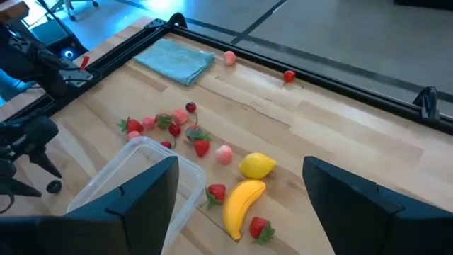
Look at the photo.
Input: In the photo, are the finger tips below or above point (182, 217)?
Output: Above
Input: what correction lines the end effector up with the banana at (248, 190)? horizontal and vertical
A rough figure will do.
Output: Right 2 centimeters, then down 17 centimeters
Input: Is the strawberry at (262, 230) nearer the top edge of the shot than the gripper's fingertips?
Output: No
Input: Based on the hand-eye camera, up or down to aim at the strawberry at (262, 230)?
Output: Down
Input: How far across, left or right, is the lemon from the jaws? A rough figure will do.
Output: Right 4 centimeters
